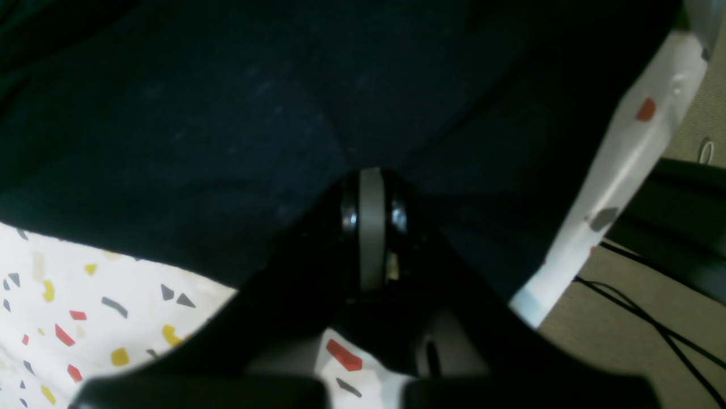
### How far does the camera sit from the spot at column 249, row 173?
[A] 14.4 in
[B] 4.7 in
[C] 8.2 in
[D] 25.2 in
[B] 4.7 in

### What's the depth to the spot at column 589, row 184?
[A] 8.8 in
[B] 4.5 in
[B] 4.5 in

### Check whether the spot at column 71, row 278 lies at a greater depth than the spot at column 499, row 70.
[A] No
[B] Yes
[B] Yes

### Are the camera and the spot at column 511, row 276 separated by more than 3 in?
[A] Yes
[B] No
[A] Yes

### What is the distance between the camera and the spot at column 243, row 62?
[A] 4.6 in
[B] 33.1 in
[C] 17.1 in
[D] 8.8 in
[A] 4.6 in

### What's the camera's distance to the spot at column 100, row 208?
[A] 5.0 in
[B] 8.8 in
[A] 5.0 in

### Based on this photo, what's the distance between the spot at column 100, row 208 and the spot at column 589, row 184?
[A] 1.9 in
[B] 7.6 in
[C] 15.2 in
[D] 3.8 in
[B] 7.6 in

